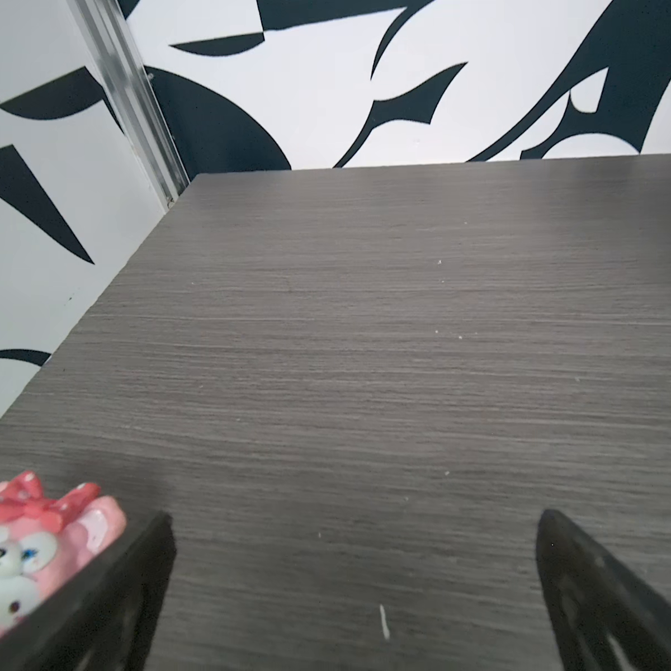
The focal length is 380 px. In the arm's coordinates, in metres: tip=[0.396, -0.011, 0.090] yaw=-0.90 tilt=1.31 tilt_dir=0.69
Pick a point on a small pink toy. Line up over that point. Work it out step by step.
Small pink toy: pixel (38, 537)
Spot straight below the gripper: (363, 612)
Offset right in the image ≈ -0.118 m
Offset up in the image ≈ 0.017 m
Image right, in the arm's axes = (cos(yaw), sin(yaw)) = (cos(-0.90), sin(-0.90)) = (0.622, -0.783)
Image up, in the arm's axes = (-sin(yaw), cos(yaw)) = (0.783, 0.622)
Move = offset right * image right + offset up * image up = -0.118 * (0.622, -0.783) + 0.017 * (0.783, 0.622) = (-0.060, 0.103) m
Goal = tip + move = (0.396, -0.011) + (-0.060, 0.103) = (0.336, 0.092) m
Length of the move = sqrt((-0.060)^2 + 0.103^2) = 0.119 m
Lined up before moving (within 0.02 m)? 0.119 >= 0.02, so no
